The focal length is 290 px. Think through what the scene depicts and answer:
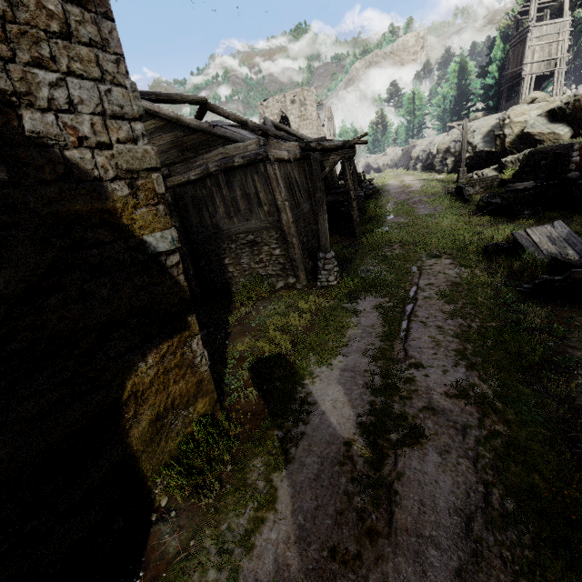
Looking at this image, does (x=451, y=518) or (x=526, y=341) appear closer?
(x=451, y=518)

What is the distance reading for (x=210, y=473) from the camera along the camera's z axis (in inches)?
212

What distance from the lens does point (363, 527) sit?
13.4 feet

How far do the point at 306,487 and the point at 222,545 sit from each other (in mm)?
1410

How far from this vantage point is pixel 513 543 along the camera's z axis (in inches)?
144

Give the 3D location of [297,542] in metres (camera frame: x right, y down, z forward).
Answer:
(0.10, 3.51, 4.06)

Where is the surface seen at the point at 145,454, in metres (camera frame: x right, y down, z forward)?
(-2.40, 2.69, 4.79)

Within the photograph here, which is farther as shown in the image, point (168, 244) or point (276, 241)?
point (276, 241)

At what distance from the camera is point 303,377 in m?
7.05

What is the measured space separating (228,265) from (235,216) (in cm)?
218

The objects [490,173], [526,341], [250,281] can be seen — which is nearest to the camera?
[526,341]

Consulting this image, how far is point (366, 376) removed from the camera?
6.62m

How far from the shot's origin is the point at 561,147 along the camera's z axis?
51.1 feet

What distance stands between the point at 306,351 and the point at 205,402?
2.99m

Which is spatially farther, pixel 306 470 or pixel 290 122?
pixel 290 122

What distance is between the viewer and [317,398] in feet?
20.6

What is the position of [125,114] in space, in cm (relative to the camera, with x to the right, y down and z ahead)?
(-245, -261, 429)

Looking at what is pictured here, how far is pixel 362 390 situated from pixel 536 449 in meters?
2.91

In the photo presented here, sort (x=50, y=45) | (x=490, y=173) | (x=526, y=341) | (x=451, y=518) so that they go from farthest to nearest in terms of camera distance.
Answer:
1. (x=490, y=173)
2. (x=526, y=341)
3. (x=451, y=518)
4. (x=50, y=45)

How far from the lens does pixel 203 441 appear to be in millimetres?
5500

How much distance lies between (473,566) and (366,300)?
684 centimetres

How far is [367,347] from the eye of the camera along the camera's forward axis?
751cm

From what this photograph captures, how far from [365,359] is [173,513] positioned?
4856 mm
